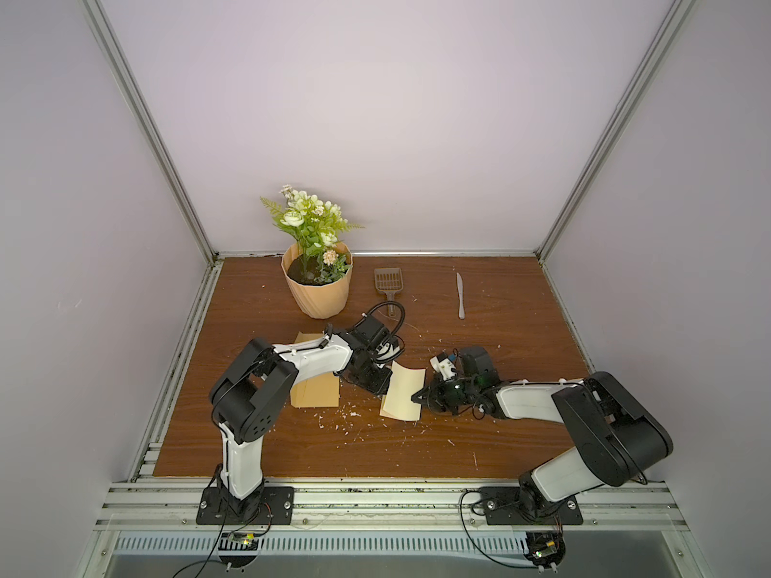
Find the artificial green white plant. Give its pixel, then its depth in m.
(317, 230), 0.878 m
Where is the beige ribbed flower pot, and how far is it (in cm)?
(324, 301), 96.6 cm
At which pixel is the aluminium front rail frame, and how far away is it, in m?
(321, 505), 0.765 m
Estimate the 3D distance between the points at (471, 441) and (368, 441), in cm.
24.7
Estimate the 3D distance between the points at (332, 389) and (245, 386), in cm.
42.5
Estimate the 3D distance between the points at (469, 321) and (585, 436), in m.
0.606
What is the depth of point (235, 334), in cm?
103.0
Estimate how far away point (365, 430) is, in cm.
85.8
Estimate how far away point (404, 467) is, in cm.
80.1
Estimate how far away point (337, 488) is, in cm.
78.4
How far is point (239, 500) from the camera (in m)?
0.631
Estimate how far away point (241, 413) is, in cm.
49.4
